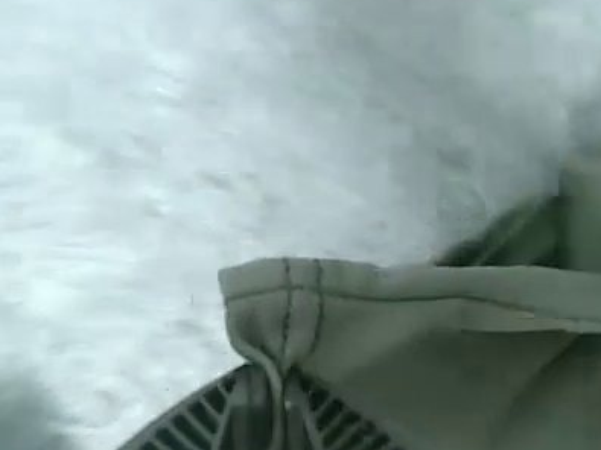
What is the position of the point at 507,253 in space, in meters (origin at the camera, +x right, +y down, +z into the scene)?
(0.071, 0.010, 0.236)

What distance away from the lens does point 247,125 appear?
0.26 meters

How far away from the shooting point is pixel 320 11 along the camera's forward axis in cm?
25.5

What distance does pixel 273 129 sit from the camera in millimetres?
258

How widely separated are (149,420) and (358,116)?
5.59 inches

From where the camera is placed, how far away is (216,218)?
0.859ft

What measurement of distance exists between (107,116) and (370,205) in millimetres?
105

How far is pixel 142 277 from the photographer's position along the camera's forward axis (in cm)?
26.6

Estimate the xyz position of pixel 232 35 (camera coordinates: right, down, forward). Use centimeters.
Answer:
(-2.5, -6.9, 25.8)

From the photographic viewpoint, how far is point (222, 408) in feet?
0.38

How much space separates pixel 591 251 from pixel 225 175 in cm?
13.1

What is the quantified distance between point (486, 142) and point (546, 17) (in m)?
0.05

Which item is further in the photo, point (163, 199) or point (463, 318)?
point (163, 199)

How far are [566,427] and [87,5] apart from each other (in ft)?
0.73

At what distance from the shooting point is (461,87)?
251 millimetres

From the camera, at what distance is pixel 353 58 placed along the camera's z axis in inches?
10.01

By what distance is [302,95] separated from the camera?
257mm

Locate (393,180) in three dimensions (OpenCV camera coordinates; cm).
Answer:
(3.4, -1.7, 25.5)

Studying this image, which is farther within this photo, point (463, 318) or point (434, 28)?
point (434, 28)

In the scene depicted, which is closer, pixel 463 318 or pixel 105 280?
pixel 463 318

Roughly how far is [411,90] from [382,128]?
0.055 ft
